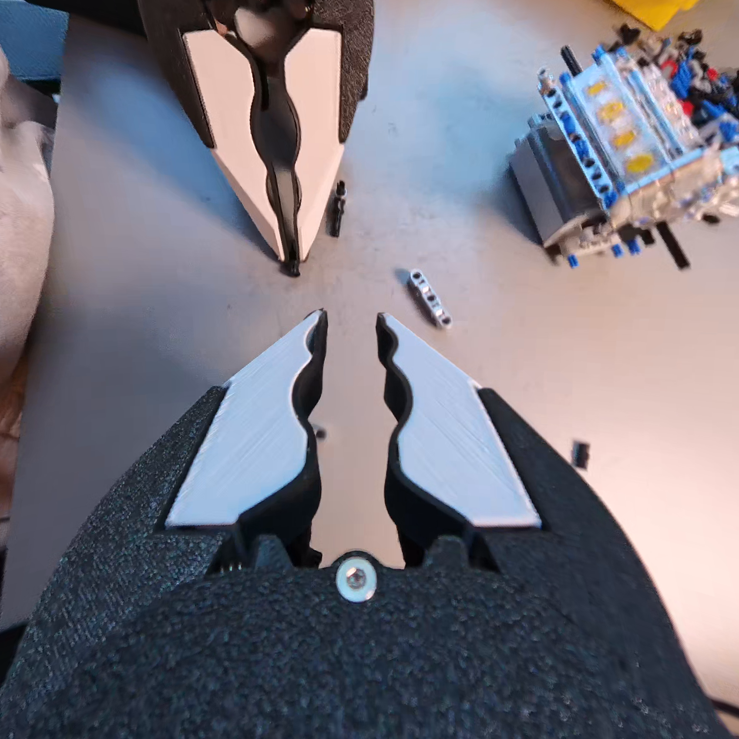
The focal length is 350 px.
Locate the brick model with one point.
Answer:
(644, 164)

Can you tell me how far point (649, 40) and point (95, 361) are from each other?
44.6 centimetres

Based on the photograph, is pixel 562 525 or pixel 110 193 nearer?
pixel 562 525

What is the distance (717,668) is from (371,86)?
395mm

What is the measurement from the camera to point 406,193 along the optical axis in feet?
0.737

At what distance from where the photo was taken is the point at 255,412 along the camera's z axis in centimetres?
8.7

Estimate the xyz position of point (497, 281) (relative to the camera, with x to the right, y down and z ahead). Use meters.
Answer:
(0.079, -0.056, 0.221)

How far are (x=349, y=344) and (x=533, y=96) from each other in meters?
0.230

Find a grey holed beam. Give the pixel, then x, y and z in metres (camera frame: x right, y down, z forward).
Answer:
(431, 297), at (0.036, -0.043, 0.210)

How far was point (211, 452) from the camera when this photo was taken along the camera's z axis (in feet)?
0.250

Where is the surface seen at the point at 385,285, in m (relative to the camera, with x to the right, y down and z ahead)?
(0.009, -0.051, 0.212)

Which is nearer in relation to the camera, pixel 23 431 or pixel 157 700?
pixel 157 700

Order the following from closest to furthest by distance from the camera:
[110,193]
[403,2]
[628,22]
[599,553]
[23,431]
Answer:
[599,553]
[23,431]
[110,193]
[403,2]
[628,22]

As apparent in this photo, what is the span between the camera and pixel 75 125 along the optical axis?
0.673ft

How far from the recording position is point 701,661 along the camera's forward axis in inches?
7.64

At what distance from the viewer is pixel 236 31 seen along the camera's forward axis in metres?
0.147

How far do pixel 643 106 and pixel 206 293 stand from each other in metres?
0.252

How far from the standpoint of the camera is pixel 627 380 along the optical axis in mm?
219

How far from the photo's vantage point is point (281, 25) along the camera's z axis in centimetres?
14.9
